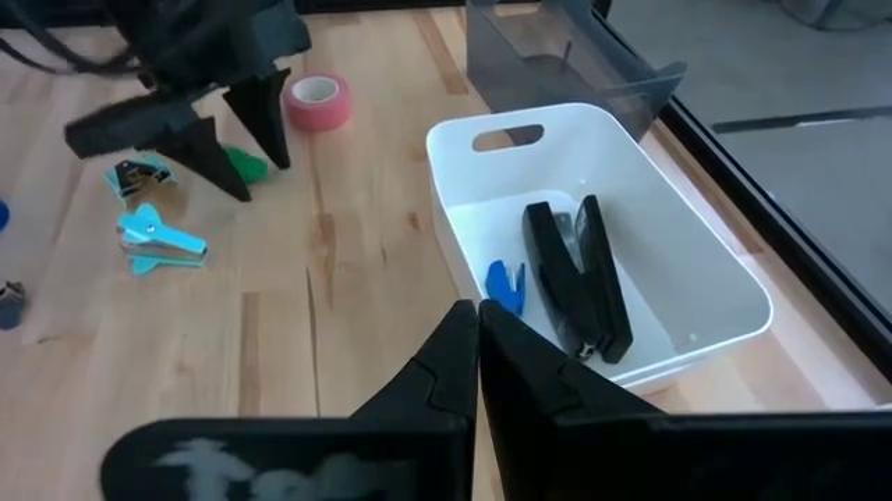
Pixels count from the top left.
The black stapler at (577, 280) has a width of 4.8 centimeters.
